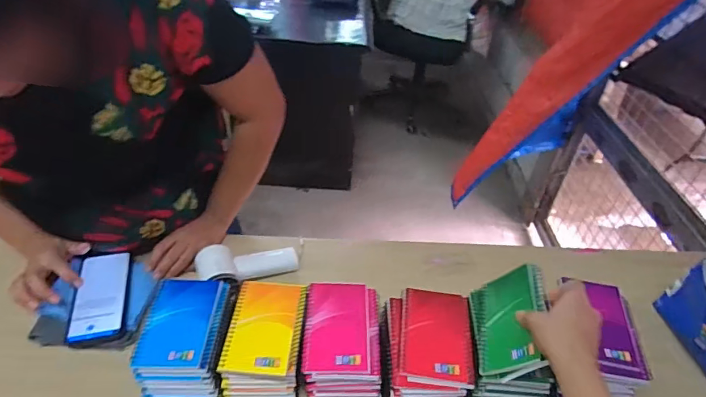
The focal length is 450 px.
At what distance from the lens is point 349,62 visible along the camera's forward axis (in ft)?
7.28

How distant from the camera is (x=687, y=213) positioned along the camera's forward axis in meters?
1.43

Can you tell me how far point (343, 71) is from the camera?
2250mm

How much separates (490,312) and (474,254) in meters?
0.26

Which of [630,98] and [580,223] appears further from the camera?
[580,223]

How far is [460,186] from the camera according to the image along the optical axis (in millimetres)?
1752

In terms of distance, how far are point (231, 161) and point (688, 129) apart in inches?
56.32

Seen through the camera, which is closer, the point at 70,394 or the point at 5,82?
the point at 5,82

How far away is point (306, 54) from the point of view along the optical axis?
219.1 cm

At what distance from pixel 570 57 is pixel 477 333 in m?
1.00

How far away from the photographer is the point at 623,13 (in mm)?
1161

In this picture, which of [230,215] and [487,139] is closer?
[230,215]

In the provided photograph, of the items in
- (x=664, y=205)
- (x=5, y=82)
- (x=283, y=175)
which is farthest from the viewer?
(x=283, y=175)

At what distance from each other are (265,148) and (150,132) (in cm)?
22.4

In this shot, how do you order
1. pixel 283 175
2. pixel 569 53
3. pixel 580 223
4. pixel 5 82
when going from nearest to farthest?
pixel 5 82 → pixel 569 53 → pixel 580 223 → pixel 283 175

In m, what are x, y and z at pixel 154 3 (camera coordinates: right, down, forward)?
(-0.249, -0.246, 0.568)

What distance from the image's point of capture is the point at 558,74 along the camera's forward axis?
134.0 cm

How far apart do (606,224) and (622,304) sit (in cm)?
142.1

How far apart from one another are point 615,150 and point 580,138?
0.28 meters

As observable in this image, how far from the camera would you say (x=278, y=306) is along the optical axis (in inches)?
25.01

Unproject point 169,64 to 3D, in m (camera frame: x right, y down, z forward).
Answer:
(-0.251, -0.183, 0.620)

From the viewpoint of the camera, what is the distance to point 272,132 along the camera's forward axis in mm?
821

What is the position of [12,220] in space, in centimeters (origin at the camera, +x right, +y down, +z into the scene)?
(-56.0, 3.6, 74.5)
